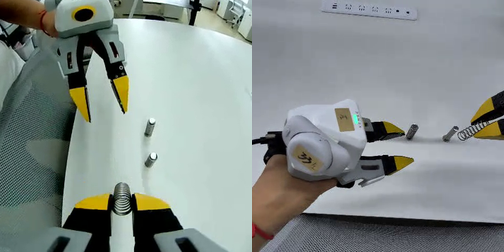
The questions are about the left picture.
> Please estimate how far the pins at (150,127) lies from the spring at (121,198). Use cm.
19.6
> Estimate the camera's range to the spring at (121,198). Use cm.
10.8
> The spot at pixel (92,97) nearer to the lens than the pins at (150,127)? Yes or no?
no
